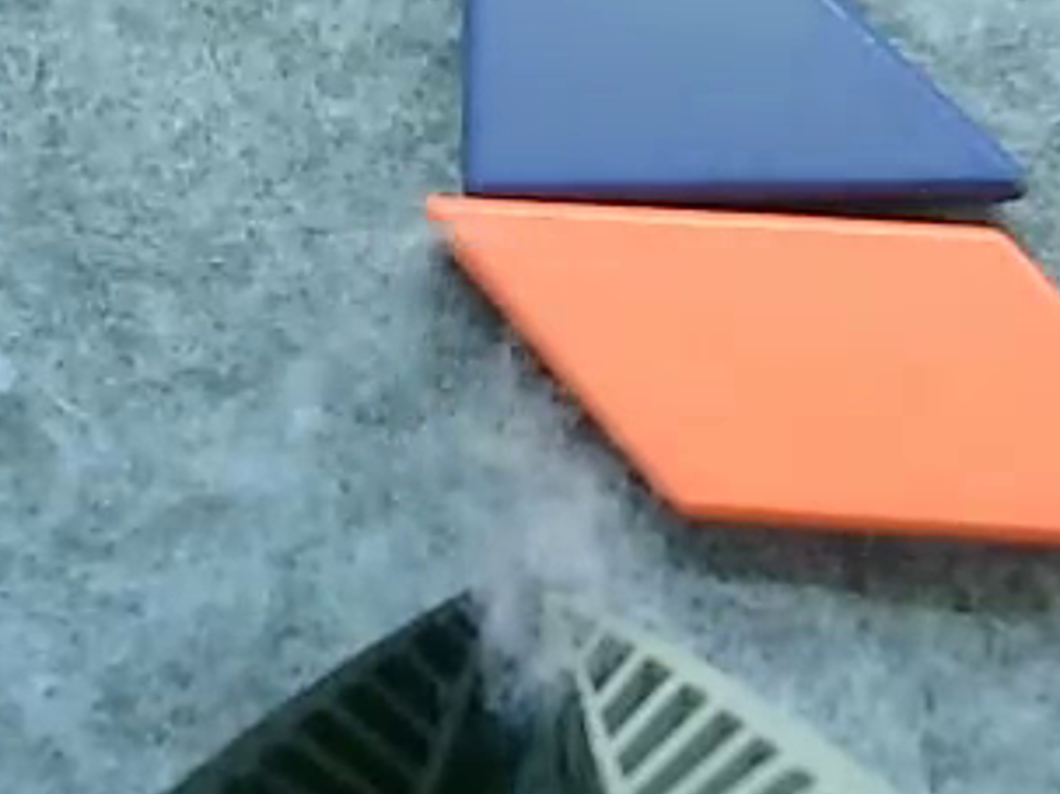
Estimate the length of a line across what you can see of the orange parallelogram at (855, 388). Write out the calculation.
Real span ≈ 2.5 cm
Opposite edges: (845, 529), (867, 222)
Apparent span = √((867 − 845)² + (529 − 222)²) = 308 px
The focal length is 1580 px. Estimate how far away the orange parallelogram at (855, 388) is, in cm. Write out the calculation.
Depth = focal length × real span / apparent span = 1580 × 2.5 / 308 = 12.8 cm
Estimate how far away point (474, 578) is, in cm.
13.4
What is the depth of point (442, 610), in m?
0.130
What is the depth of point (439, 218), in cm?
13.0
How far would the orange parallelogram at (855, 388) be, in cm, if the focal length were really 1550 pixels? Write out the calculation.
Depth = focal length × real span / apparent span = 1550 × 2.5 / 308 = 12.6 cm
